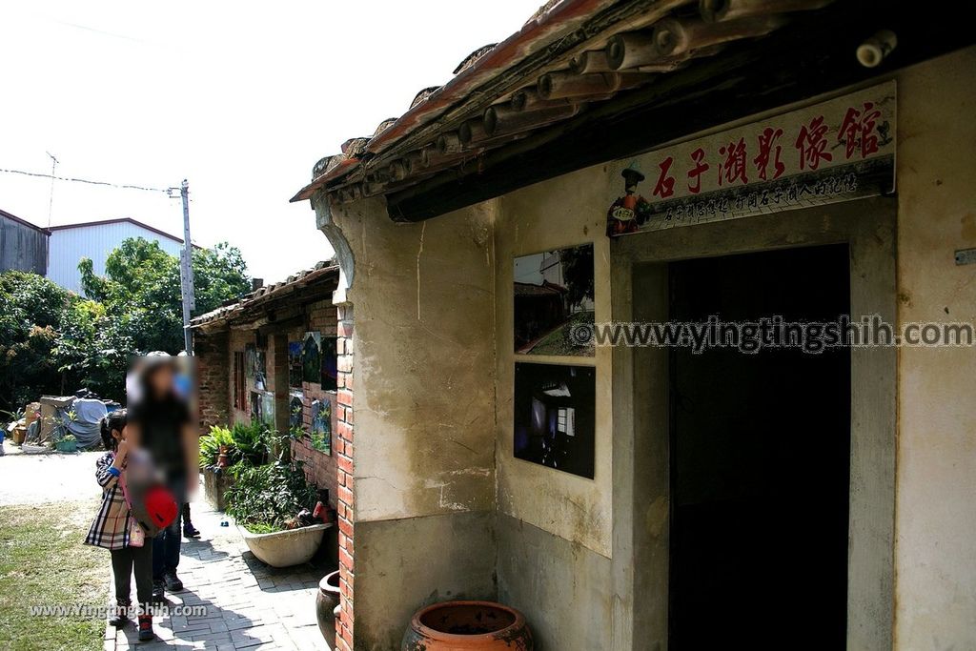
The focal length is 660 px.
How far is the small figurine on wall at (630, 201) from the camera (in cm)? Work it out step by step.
Edge pixels: (634, 167), (610, 237)
True span ≈ 36.7 cm
Apparent span = √((634 − 610)² + (237 − 167)²) = 74 px
Depth = focal length × true span / apparent span = 660 × 36.7 / 74 = 327.3 cm
